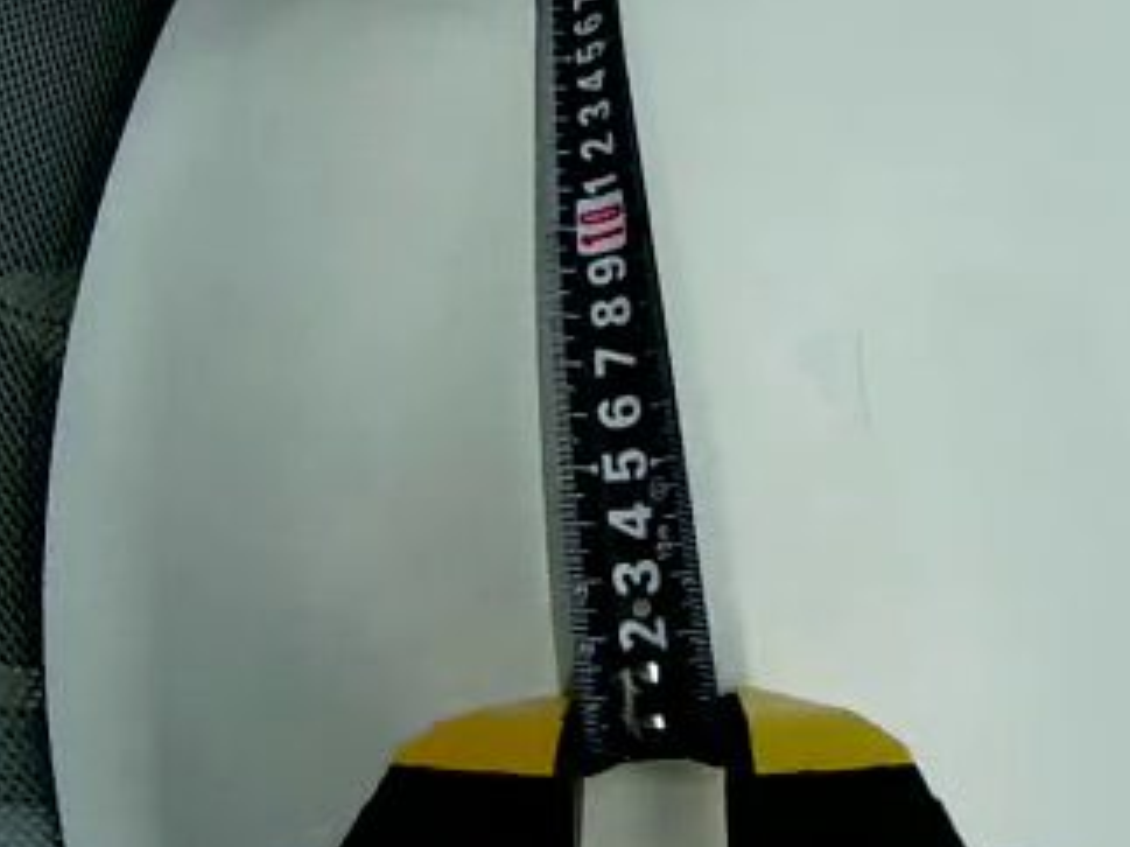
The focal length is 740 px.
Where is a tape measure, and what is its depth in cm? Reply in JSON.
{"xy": [620, 512], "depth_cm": 12.8}
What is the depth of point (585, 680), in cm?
11.7
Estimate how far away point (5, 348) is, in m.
0.162
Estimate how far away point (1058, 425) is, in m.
0.137
